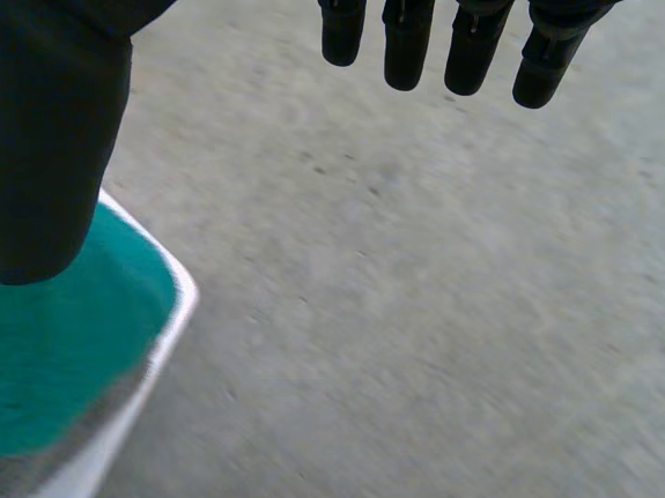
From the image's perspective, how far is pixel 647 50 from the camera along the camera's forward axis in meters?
0.56

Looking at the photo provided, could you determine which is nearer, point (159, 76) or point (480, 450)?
point (159, 76)

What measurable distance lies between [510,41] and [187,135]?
400 millimetres

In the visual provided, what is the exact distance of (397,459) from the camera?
685 millimetres

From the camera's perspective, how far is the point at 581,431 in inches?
27.46

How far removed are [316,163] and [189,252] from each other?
0.20 metres

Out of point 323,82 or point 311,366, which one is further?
point 311,366

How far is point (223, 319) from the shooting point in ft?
1.98

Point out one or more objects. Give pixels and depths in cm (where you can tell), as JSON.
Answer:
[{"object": "grey floor", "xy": [442, 318], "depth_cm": 62.8}, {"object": "green cloth", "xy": [59, 341]}]

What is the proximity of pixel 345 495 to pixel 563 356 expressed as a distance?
15.17 inches

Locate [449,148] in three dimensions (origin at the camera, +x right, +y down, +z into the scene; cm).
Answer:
(14.5, -12.5, 56.8)

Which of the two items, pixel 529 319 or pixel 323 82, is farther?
pixel 529 319

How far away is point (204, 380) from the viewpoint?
62.5cm

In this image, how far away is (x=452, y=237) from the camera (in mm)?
599

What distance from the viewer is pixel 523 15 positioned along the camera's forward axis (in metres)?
0.53

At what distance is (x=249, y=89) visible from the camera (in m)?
0.53

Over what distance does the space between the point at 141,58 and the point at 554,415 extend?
743mm

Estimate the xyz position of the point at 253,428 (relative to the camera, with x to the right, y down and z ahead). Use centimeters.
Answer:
(-11.3, 25.7, 65.1)
